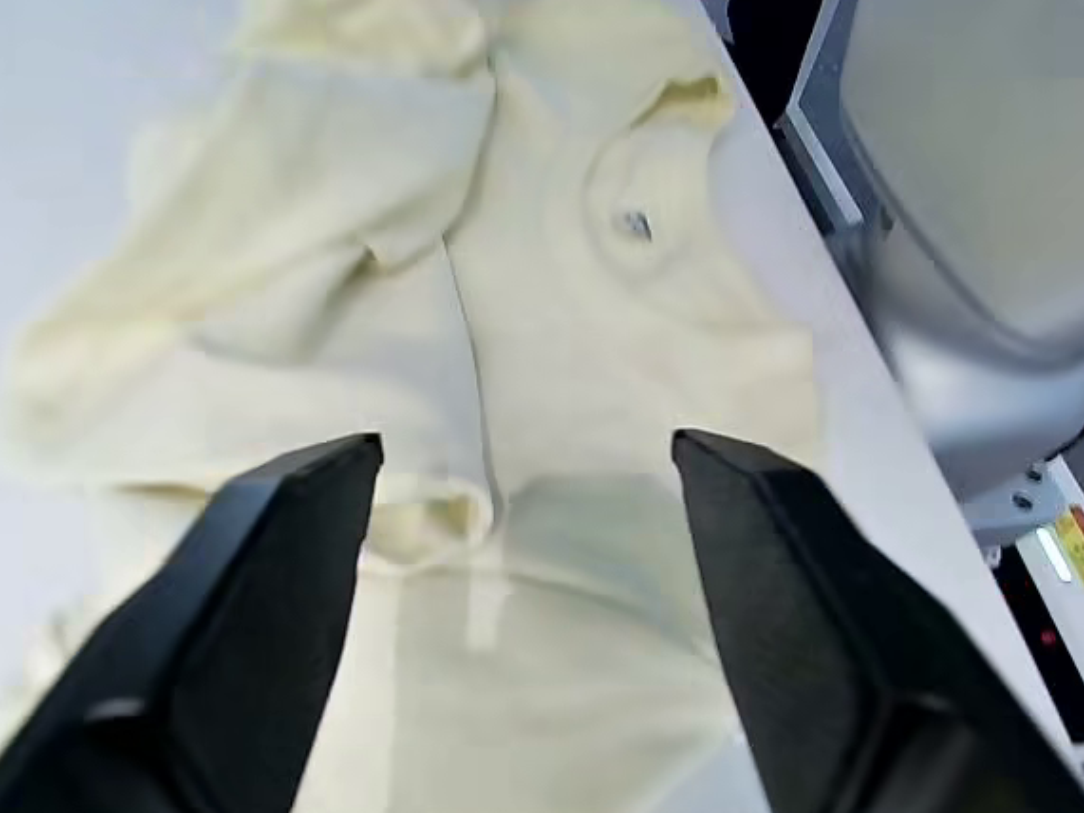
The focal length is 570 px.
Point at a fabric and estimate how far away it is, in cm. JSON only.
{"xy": [411, 170], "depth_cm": 23.7}
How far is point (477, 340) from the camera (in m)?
0.20
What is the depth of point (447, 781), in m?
0.13
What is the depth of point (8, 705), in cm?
13.2
